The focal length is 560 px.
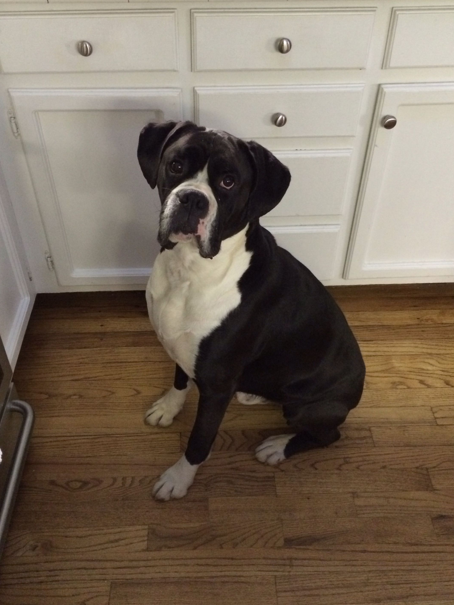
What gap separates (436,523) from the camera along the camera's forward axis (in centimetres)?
140

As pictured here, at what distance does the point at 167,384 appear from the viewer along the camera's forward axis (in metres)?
1.68

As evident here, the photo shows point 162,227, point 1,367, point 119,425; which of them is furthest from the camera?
point 119,425

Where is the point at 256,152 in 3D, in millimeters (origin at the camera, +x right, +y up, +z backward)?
(58, 292, -1079)

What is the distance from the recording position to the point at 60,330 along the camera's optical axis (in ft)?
6.04

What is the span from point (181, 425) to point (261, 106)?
2.92 ft

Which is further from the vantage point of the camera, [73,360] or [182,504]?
[73,360]

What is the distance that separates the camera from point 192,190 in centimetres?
101

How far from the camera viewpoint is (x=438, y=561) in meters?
1.33

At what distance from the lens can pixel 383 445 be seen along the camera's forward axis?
156cm

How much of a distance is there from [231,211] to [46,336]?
100 cm

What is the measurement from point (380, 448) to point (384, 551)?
288mm

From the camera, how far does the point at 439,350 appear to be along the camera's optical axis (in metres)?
1.84

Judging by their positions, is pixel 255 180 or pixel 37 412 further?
pixel 37 412

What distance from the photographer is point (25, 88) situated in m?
1.36

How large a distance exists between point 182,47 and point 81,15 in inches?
9.4

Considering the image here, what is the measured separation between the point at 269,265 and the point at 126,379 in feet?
2.31

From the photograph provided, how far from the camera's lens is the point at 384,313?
6.43ft

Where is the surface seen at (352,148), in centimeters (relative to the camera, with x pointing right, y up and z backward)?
(34, 42, -152)

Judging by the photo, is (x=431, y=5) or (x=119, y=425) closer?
(x=431, y=5)

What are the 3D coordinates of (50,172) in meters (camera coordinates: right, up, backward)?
(-0.48, 0.35, -1.51)

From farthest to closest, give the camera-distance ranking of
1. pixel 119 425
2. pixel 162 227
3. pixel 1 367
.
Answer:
pixel 119 425 → pixel 1 367 → pixel 162 227

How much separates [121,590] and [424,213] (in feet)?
4.33
